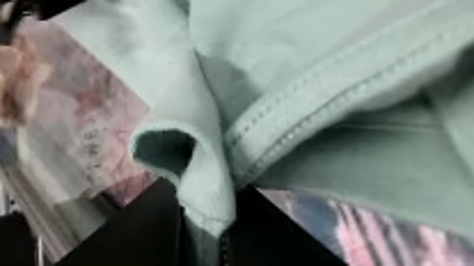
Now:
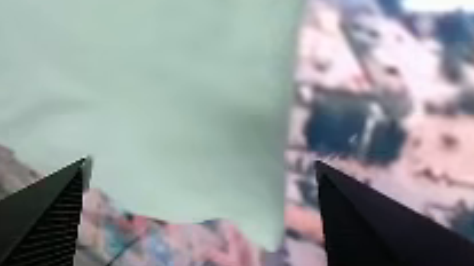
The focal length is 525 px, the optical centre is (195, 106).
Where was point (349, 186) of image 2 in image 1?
on the gripper
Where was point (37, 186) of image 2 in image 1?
on the gripper
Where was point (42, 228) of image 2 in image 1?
on the gripper
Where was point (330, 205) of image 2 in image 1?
on the gripper
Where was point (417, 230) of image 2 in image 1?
on the gripper
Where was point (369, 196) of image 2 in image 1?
on the gripper
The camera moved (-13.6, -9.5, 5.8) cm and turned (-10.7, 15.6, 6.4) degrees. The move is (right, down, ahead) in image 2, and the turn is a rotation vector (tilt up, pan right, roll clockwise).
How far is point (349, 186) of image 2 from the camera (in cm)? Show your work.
Match in image 1: it moves with the camera, so can't triangulate
Estimated depth ≈ 17.1 cm
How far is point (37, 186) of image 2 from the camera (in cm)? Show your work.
Match in image 1: it moves with the camera, so can't triangulate
Estimated depth ≈ 16.8 cm
